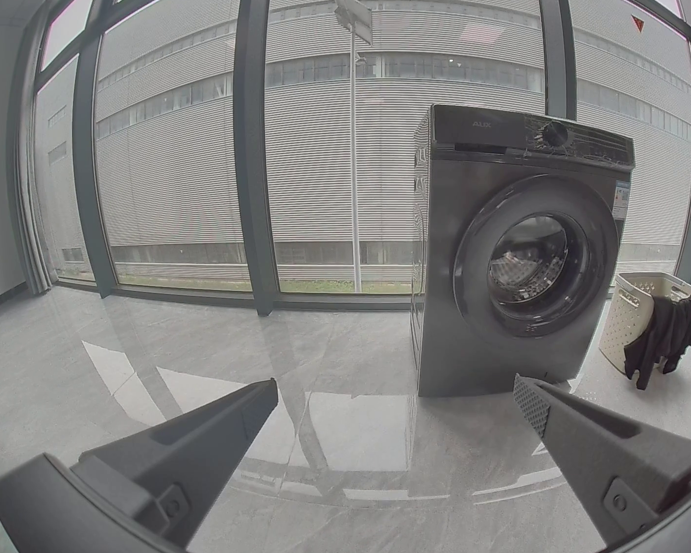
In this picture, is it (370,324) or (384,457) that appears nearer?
(384,457)

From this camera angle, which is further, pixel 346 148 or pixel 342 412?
pixel 346 148

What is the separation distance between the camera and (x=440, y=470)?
0.54 meters

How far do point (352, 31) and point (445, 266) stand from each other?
3.819 ft

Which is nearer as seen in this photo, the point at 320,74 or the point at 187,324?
the point at 320,74

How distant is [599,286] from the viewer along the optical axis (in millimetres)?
513

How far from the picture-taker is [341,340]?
43.78 inches

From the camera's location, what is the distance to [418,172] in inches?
25.57

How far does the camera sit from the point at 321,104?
103.7 centimetres

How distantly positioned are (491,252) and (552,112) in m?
0.97

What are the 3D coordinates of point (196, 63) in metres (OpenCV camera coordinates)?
(-0.857, -1.103, 1.014)

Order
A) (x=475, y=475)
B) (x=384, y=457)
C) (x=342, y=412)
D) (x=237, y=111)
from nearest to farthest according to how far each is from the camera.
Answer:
(x=475, y=475), (x=384, y=457), (x=342, y=412), (x=237, y=111)

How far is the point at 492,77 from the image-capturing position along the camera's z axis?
2.742ft

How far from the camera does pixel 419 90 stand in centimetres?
93.1

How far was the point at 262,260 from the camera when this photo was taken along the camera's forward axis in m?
1.27

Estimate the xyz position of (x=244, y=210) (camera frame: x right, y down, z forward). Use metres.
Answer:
(-0.477, -0.296, 1.142)

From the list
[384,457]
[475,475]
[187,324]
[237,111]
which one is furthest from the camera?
[187,324]

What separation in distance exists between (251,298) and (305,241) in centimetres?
46.6

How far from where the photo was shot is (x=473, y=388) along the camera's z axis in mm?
707

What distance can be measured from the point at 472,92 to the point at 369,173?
62.7 cm

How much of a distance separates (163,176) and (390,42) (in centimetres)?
143.0

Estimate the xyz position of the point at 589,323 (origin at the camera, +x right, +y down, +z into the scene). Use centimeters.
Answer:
(74.0, 16.5, 56.1)

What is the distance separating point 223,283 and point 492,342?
1.46 meters
